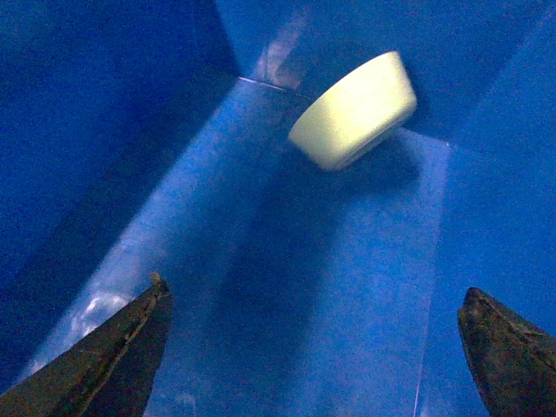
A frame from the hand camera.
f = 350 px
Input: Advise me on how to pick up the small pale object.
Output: Grip it gently by opposite sides.
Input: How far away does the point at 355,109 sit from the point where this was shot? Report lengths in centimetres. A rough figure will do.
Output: 27 cm.
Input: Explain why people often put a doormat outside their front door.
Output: It lets people wipe dirt and water off their shoes before going inside.
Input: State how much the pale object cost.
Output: Can't tell from the photo.
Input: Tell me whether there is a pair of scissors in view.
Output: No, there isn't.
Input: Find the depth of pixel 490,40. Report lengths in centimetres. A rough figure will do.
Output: 28 cm.
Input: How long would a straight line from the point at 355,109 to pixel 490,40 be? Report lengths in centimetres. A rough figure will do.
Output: 13 cm.
